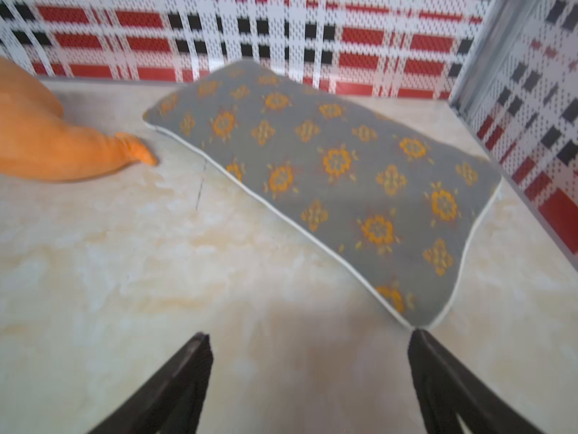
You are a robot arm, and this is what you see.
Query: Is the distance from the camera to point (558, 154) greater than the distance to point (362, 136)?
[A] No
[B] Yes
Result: B
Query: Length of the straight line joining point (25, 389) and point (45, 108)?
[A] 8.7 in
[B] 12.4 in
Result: A
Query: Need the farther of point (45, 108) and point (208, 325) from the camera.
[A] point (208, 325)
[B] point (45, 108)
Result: B
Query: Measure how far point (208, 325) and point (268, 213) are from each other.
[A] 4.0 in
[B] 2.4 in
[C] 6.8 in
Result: A
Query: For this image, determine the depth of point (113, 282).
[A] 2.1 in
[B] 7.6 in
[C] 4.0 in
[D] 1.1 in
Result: B
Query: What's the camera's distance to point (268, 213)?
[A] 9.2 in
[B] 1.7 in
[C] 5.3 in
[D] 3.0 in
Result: A
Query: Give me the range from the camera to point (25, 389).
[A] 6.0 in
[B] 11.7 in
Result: A
